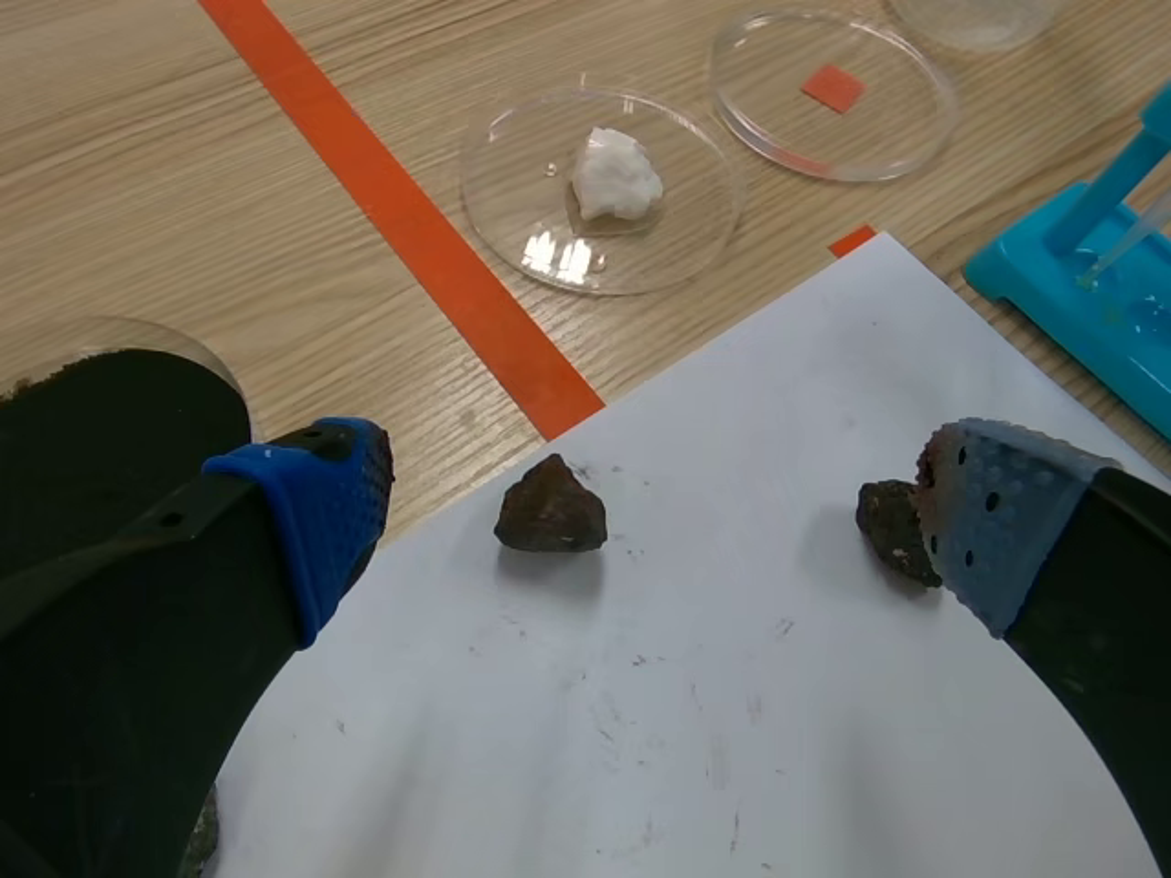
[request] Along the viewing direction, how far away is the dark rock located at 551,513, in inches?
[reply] 6.4 in.
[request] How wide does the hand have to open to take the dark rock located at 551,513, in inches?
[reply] 0.9 in.
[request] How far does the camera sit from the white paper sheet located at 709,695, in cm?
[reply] 16.4 cm.
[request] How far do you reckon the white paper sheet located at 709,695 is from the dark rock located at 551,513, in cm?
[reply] 5.5 cm.
